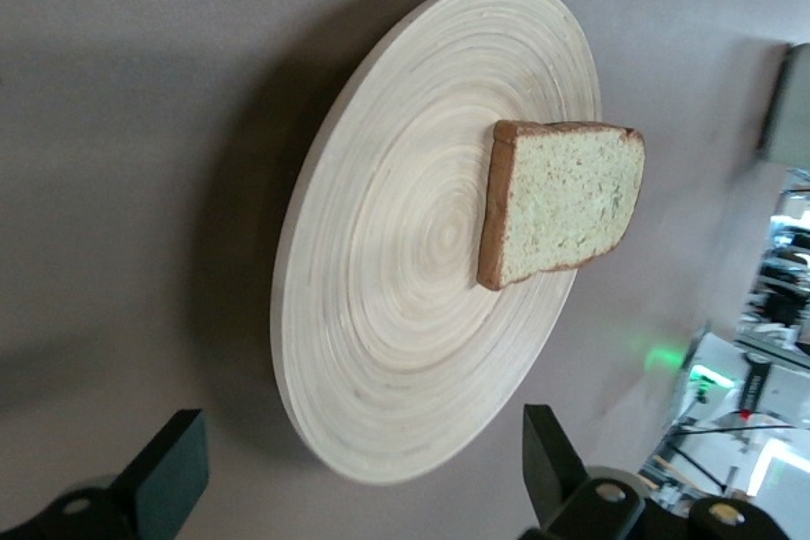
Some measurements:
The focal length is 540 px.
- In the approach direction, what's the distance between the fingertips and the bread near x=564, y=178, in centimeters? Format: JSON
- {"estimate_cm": 21.1}
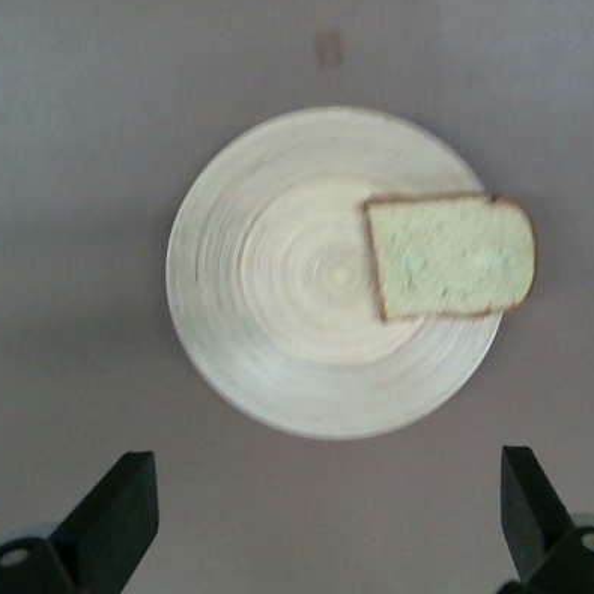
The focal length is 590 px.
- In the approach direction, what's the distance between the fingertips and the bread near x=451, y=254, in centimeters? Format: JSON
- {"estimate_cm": 34.6}
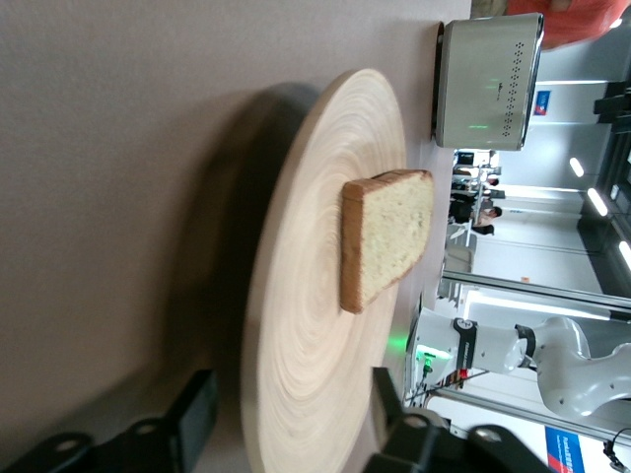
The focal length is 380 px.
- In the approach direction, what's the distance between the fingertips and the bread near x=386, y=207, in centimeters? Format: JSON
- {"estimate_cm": 16.2}
